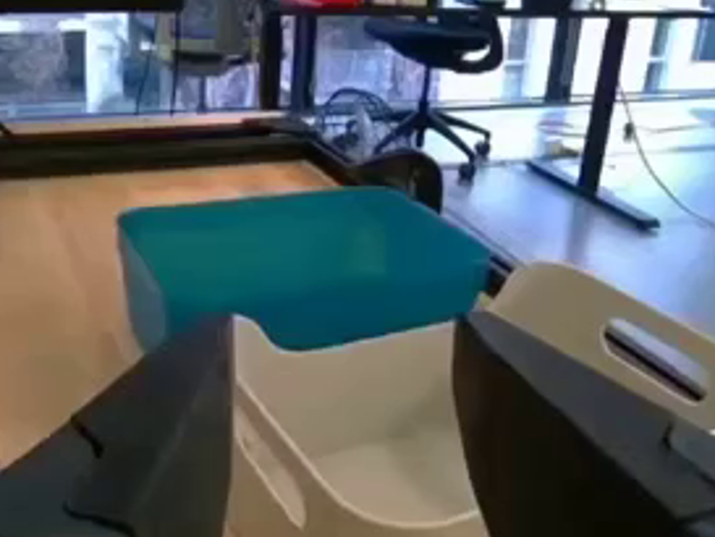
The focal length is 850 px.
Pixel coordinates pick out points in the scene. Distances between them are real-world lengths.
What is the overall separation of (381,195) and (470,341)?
45.0 centimetres

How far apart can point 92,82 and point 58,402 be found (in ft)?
10.362

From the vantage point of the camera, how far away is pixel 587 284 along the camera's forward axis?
0.411 m

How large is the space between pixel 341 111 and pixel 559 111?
1304mm

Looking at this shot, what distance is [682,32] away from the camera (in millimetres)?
4747

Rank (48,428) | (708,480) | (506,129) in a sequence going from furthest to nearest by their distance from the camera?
(506,129) > (48,428) > (708,480)

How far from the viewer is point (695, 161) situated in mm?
3935

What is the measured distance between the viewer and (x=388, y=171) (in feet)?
2.389

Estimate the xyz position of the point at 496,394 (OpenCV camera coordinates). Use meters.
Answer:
(0.014, 0.013, 0.092)

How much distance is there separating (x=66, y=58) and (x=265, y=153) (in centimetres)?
275.7

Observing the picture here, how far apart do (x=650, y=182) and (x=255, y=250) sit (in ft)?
11.159

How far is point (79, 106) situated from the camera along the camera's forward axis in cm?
334.5

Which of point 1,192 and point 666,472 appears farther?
point 1,192

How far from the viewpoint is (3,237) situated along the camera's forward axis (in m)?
0.583

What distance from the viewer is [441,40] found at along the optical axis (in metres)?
3.359

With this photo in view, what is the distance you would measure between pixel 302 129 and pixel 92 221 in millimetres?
278

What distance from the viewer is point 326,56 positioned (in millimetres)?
3735

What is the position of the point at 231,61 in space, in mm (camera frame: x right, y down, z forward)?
(-483, -792, 3168)

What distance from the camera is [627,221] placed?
10.546 feet

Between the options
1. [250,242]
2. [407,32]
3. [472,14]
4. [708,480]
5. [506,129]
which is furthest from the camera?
[506,129]

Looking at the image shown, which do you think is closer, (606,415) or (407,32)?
(606,415)

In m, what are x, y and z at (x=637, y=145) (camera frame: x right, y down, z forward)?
(1.266, -0.569, 3.972)

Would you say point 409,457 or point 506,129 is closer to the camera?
point 409,457
